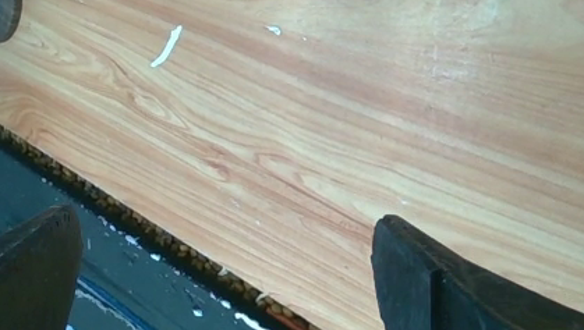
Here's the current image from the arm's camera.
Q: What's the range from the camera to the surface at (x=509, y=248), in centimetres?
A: Roughly 22.6 centimetres from the viewpoint.
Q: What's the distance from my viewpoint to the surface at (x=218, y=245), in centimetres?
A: Somewhere near 32.6 centimetres.
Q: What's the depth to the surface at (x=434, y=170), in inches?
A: I'd estimate 9.2 inches.
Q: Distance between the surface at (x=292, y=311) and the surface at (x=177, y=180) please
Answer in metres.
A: Close to 0.096 metres.
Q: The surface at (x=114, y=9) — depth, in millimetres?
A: The surface at (x=114, y=9) sits about 317 millimetres away.
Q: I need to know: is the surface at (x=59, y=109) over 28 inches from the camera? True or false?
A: False
